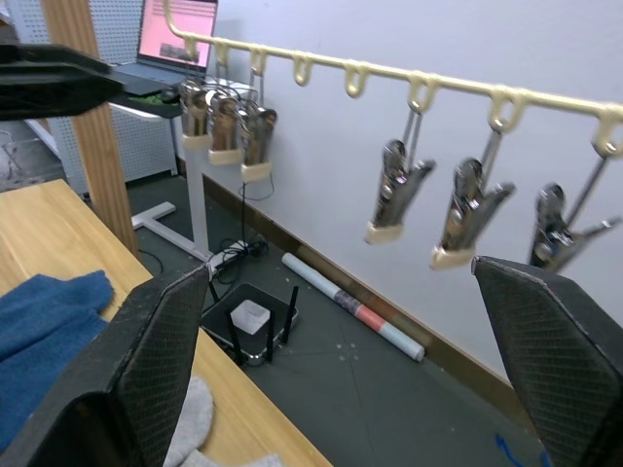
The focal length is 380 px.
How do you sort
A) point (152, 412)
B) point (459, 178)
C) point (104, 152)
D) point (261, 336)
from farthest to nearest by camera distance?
point (261, 336), point (104, 152), point (459, 178), point (152, 412)

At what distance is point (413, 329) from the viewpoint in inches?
45.33

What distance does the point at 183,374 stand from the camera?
8.3 cm

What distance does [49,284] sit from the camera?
0.387 metres

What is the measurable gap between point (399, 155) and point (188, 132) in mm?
148

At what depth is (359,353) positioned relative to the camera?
110.2 cm

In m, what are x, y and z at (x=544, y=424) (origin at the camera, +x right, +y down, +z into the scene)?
(0.046, 0.039, 0.075)

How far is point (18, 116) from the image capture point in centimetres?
20.6

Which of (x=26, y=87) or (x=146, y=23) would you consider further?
(x=146, y=23)

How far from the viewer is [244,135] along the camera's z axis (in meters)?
0.254

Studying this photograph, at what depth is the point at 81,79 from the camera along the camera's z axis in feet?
0.690

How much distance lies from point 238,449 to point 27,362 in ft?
0.631

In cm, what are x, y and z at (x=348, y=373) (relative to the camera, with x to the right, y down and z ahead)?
(9.6, 39.0, 104.2)

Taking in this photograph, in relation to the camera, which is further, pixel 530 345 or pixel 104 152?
pixel 104 152

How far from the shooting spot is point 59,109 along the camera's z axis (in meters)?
0.212

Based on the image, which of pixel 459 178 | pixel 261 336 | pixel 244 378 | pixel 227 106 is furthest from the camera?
pixel 261 336

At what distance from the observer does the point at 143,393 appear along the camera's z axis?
6.5 centimetres

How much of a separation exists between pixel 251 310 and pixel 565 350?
43.07 inches

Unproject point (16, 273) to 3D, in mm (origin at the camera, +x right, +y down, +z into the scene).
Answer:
(-320, 46, 405)

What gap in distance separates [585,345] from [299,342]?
3.576ft

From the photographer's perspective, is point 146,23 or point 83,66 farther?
point 146,23

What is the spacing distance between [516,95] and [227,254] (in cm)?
128.3

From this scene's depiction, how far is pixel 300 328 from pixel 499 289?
109.8 centimetres
